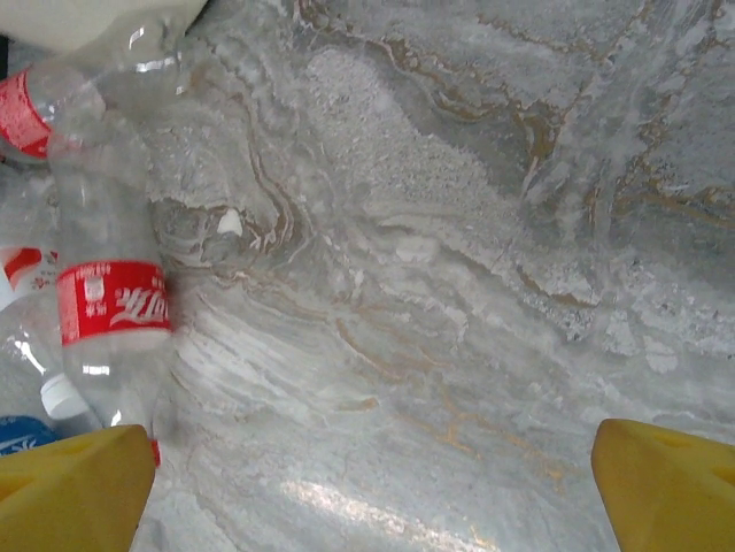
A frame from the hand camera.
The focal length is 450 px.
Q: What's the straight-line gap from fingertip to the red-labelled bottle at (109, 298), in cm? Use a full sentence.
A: The distance separating the red-labelled bottle at (109, 298) from the fingertips is 23.2 centimetres.
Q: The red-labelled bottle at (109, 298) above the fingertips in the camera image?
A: Yes.
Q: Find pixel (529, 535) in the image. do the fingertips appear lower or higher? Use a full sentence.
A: The fingertips are higher in the image.
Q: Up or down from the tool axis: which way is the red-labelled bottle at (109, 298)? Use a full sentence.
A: For pointing at the red-labelled bottle at (109, 298), the required vertical shift in the tool frame is down.
